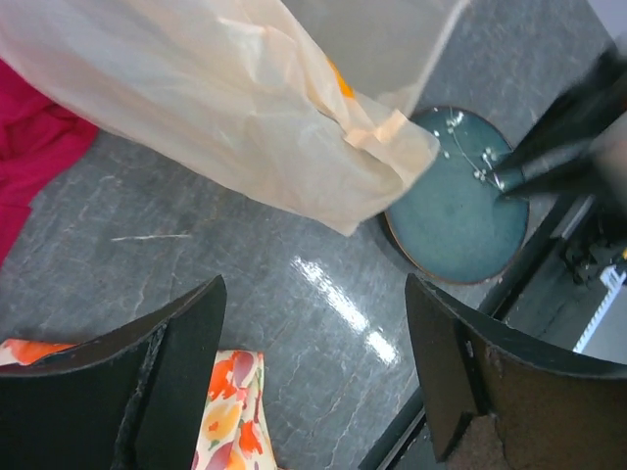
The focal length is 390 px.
- distance camera to point 555,336 (inches): 19.8
- distance camera to point 42,76 (inches): 10.2
- distance camera to point 494,95 (inches): 20.3
- distance camera to point 259,229 (inches): 15.3
